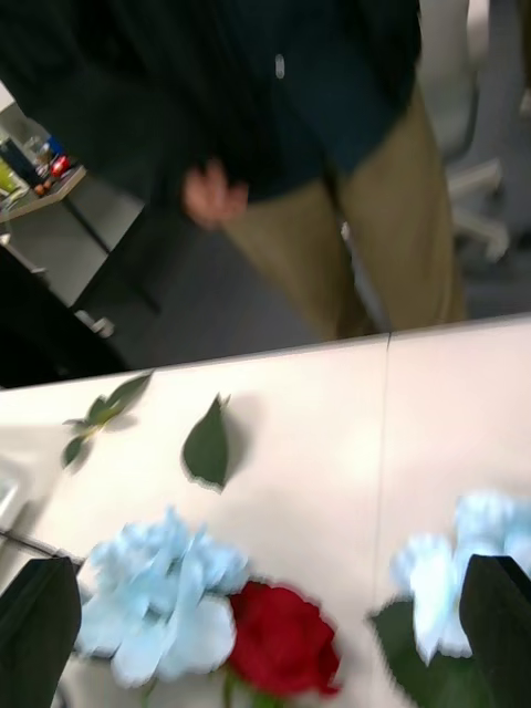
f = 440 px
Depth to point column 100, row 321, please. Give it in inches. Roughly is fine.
Approximately 90 in
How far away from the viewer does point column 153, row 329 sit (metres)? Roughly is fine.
Approximately 2.13 m
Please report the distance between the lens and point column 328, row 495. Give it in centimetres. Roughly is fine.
Approximately 38 cm
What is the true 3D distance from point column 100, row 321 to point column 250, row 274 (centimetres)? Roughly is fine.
Approximately 85 cm
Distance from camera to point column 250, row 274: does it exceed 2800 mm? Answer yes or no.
No
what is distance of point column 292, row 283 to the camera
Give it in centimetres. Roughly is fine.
Approximately 72 cm
